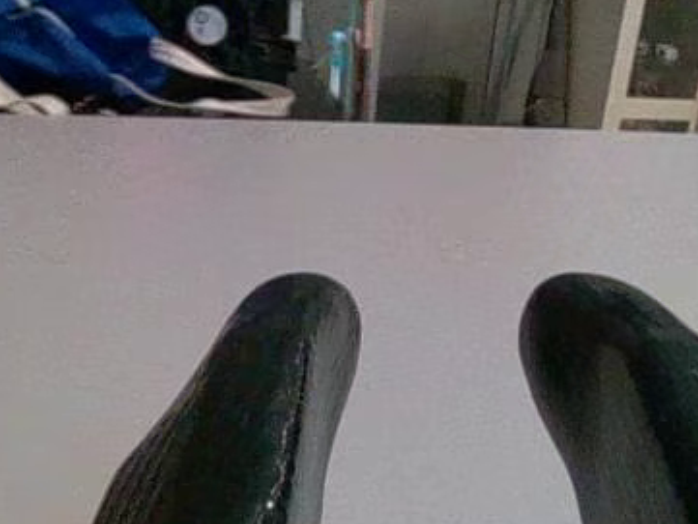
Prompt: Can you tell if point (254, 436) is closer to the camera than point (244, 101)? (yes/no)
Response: Yes

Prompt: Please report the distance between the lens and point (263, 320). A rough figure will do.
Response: Around 8 centimeters

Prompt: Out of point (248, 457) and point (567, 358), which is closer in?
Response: Point (248, 457)

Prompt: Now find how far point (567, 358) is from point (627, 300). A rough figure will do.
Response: Around 1 centimeter

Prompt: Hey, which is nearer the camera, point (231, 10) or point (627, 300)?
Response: Point (627, 300)

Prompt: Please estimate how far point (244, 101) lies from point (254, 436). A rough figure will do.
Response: Around 79 centimeters

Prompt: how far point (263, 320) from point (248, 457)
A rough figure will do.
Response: Around 2 centimeters

